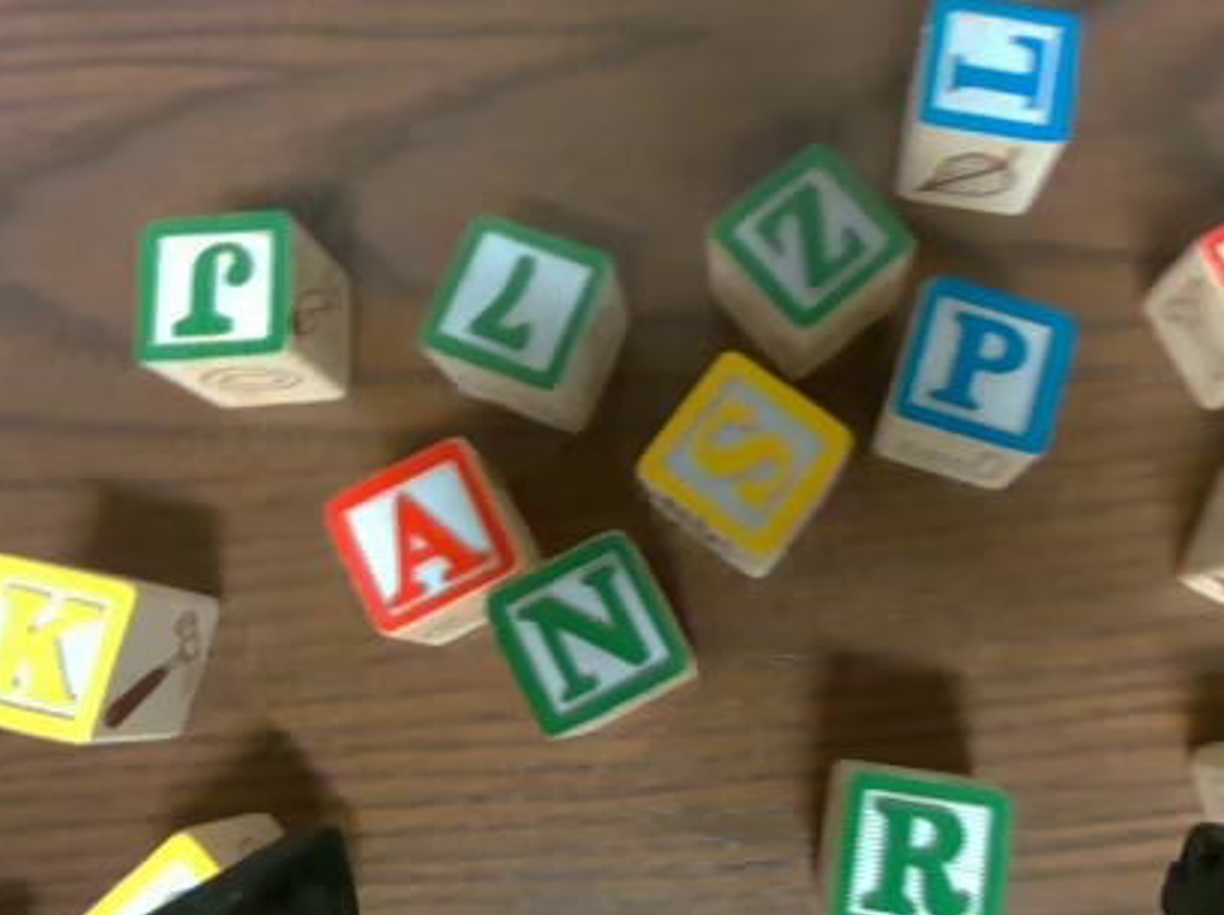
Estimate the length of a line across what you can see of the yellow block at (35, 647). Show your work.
Physical size ≈ 3.0 cm
Endpoints: (11, 727), (59, 569)
Size in the image = √((59 − 11)² + (727 − 569)²) = 165 px
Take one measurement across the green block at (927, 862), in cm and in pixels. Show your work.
Physical size ≈ 3.2 cm
Endpoints: (828, 850), (1006, 873)
Size in the image = √((1006 − 828)² + (873 − 850)²) = 179 px
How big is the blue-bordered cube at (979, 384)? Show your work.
Physical size ≈ 3.8 cm
Endpoints: (951, 477), (1008, 294)
Size in the image = √((1008 − 951)² + (477 − 294)²) = 192 px
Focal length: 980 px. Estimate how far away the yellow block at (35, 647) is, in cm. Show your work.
Distance from the camera = focal length × physical size ÷ size in the image = 980 × 3.0 ÷ 165 = 17.8 cm
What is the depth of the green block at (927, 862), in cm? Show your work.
Distance from the camera = focal length × physical size ÷ size in the image = 980 × 3.2 ÷ 179 = 17.5 cm
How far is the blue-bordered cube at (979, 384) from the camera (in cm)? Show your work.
Distance from the camera = focal length × physical size ÷ size in the image = 980 × 3.8 ÷ 192 = 19.4 cm
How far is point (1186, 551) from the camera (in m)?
0.211
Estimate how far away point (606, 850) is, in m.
0.201
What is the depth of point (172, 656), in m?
0.195
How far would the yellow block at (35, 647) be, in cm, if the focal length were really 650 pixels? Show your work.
Distance from the camera = focal length × physical size ÷ size in the image = 650 × 3.0 ÷ 165 = 11.8 cm
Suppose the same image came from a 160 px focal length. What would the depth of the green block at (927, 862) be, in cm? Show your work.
Distance from the camera = focal length × physical size ÷ size in the image = 160 × 3.2 ÷ 179 = 2.9 cm
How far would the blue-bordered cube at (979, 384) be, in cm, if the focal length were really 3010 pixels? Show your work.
Distance from the camera = focal length × physical size ÷ size in the image = 3010 × 3.8 ÷ 192 = 59.6 cm
